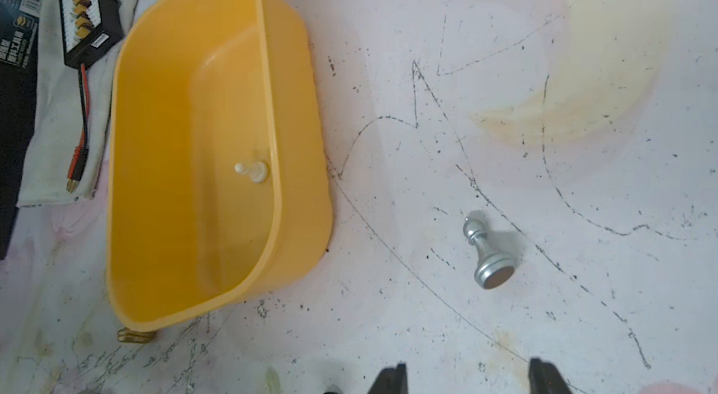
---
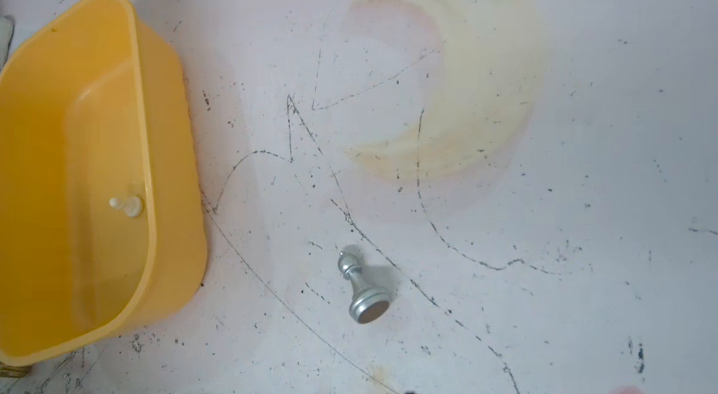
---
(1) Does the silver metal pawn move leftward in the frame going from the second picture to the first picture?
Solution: no
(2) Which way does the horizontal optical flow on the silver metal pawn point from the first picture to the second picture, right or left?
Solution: left
